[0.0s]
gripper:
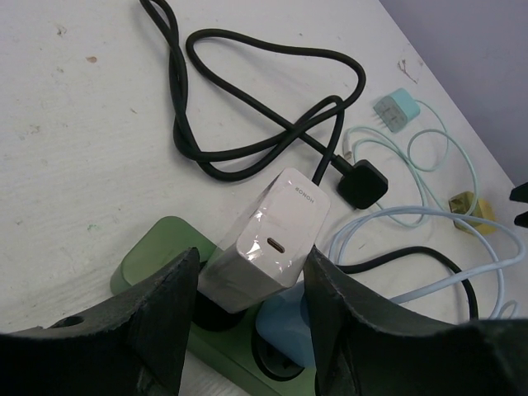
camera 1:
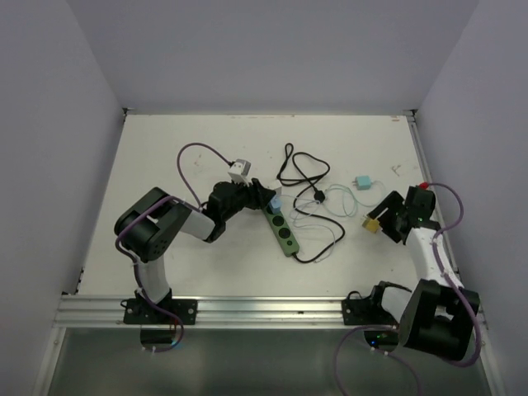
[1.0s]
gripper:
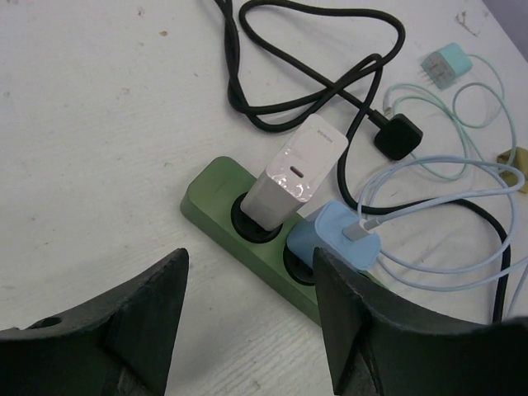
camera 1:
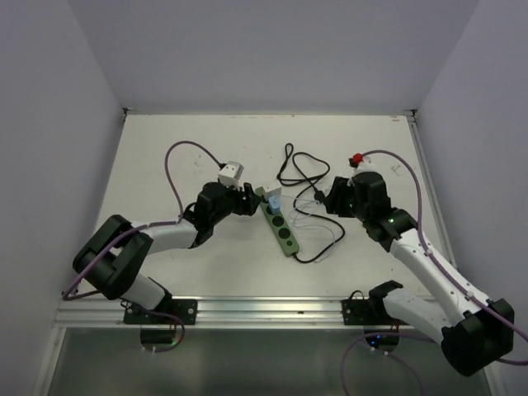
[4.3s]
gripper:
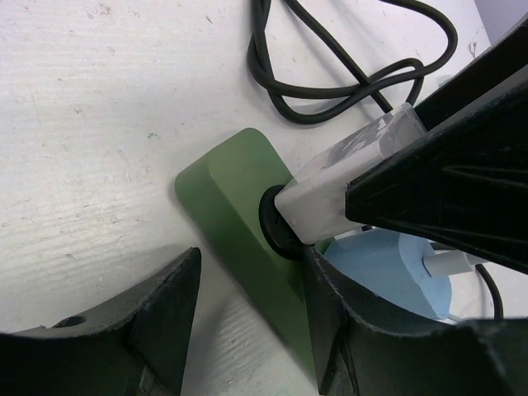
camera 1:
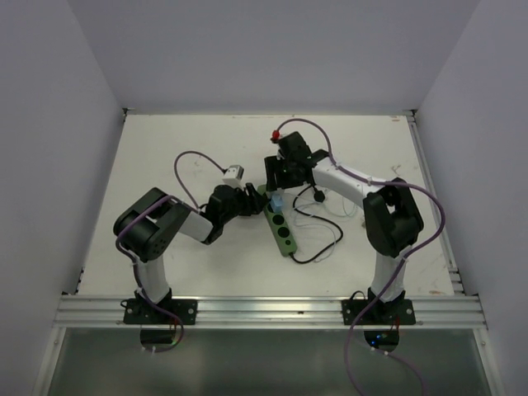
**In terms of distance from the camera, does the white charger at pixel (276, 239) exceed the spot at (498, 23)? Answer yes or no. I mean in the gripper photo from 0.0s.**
No

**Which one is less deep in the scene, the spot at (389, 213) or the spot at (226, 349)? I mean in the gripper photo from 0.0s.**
Comparing the spot at (389, 213) with the spot at (226, 349), the nearer to the camera is the spot at (226, 349).

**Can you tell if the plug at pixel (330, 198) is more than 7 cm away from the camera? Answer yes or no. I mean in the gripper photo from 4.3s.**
Yes

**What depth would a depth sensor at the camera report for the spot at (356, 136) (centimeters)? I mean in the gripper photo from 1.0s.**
The spot at (356, 136) is at a depth of 31.4 cm.

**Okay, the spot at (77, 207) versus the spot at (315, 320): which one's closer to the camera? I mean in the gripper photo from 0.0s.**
Of the spot at (77, 207) and the spot at (315, 320), the one in front from the camera's view is the spot at (315, 320).

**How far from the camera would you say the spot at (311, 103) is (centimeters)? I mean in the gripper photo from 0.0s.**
The spot at (311, 103) sits 33.2 cm from the camera.

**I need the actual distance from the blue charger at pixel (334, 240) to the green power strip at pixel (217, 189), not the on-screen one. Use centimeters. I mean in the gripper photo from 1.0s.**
Straight-line distance, the blue charger at pixel (334, 240) to the green power strip at pixel (217, 189): 8.4 cm.

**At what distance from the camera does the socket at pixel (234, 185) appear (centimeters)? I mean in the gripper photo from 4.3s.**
From where the picture was taken, the socket at pixel (234, 185) is about 14.1 cm away.

